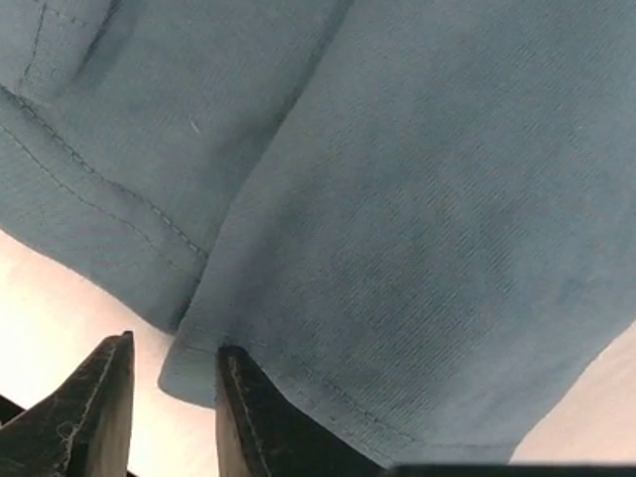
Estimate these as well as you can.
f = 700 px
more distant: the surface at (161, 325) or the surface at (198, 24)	surface at (161, 325)
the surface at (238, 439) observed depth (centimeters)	9.6
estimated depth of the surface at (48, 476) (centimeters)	7.1
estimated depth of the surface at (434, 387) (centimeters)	14.0
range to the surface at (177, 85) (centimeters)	12.9
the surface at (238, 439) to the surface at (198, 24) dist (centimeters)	7.4
